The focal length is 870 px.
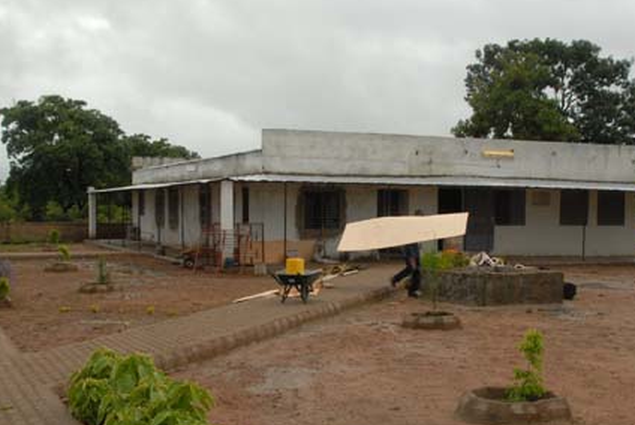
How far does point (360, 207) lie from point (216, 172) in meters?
4.70

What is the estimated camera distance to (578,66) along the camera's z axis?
4957 centimetres

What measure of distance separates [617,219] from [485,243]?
14.8ft

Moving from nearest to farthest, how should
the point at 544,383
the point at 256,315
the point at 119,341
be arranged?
1. the point at 544,383
2. the point at 119,341
3. the point at 256,315

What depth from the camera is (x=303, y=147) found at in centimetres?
2281

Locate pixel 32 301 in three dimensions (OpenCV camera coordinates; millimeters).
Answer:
(-4992, 1562, 15257)

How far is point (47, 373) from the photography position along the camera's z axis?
26.5 ft

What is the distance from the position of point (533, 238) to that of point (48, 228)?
67.1ft

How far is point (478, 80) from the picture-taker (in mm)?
50450

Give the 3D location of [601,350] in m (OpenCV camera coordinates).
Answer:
(3.37, 1.65, 10.29)

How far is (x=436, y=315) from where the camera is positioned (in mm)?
12178

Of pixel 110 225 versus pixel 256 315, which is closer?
pixel 256 315

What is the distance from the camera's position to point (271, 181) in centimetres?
2089

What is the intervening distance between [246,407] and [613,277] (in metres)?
15.1

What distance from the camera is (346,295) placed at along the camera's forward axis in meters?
15.1

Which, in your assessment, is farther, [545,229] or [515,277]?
[545,229]

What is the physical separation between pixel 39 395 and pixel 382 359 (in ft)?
12.9

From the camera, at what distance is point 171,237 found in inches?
1139

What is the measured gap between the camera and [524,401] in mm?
6778

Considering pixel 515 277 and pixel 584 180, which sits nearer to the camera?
pixel 515 277

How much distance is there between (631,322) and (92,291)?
9584 millimetres

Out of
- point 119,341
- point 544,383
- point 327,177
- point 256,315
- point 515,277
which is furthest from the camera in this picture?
point 327,177

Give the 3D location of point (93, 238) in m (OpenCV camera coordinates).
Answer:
(-9.30, 1.10, 36.31)
